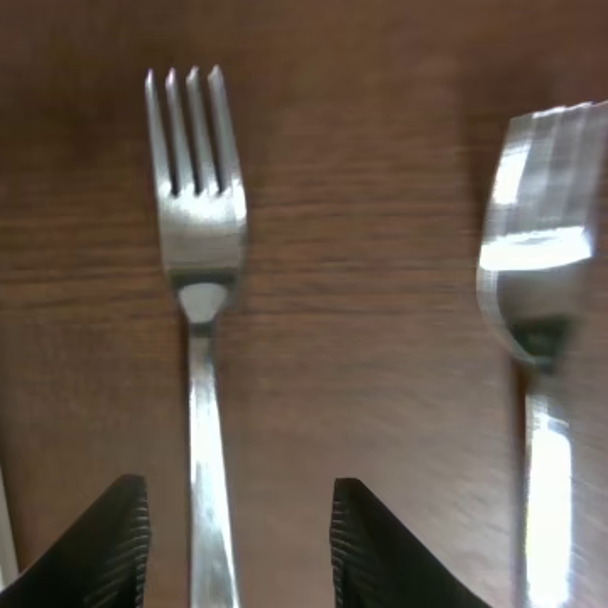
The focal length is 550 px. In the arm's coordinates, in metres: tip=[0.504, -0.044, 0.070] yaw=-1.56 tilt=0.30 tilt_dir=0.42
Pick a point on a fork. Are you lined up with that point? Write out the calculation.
Fork: pixel (201, 208)
Spot straight below the gripper: (264, 377)
Offset right in the picture ≈ -0.018 m
Offset up in the picture ≈ 0.051 m
Picture right, in the arm's axes = (cos(yaw), sin(yaw)) = (cos(-1.56), sin(-1.56)) = (0.011, -1.000)
Picture up, in the arm's axes = (-sin(yaw), cos(yaw)) = (1.000, 0.011)
Move = offset right * picture right + offset up * picture up = -0.018 * (0.011, -1.000) + 0.051 * (1.000, 0.011) = (0.051, 0.019) m
New position = tip + move = (0.504, -0.044) + (0.051, 0.019) = (0.555, -0.025) m
Distance to move = sqrt(0.051^2 + 0.019^2) = 0.054 m
Lined up (within 0.02 m)? 0.054 >= 0.02, so no
